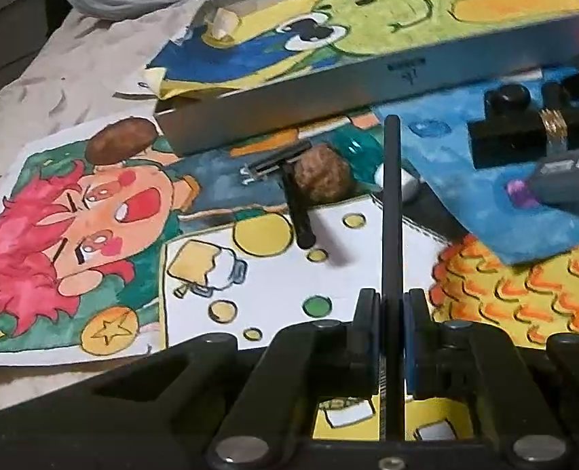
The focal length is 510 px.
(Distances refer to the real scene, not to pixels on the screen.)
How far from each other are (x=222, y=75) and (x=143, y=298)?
0.712ft

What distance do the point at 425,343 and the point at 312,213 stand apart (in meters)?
0.154

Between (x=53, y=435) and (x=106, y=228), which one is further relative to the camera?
(x=106, y=228)

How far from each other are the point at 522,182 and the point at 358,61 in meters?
0.125

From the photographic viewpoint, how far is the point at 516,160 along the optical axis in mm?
240

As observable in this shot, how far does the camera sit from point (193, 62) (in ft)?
1.314

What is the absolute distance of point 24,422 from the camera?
0.067 meters

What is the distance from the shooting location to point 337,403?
177 millimetres

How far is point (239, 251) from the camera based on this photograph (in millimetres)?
241

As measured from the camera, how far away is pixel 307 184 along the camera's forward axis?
10.12 inches

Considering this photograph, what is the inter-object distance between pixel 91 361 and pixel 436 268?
0.165 meters

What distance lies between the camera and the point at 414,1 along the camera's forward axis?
1.406 feet

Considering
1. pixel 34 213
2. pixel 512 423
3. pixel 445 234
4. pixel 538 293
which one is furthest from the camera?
pixel 34 213

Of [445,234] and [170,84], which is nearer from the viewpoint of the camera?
[445,234]

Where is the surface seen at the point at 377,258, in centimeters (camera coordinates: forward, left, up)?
(22.6, -3.9, -1.1)

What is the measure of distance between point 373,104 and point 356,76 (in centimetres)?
2.6

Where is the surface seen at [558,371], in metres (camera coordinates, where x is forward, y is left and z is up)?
(0.079, -0.046, -0.025)

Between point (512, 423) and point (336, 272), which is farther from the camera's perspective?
point (336, 272)

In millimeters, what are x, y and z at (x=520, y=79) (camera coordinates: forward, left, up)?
(293, -148, 100)

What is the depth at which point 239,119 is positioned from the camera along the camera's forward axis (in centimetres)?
32.4

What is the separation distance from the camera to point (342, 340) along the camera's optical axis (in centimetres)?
10.7

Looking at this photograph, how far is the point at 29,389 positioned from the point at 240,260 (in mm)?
129

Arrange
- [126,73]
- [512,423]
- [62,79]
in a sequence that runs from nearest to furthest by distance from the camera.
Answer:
[512,423], [126,73], [62,79]
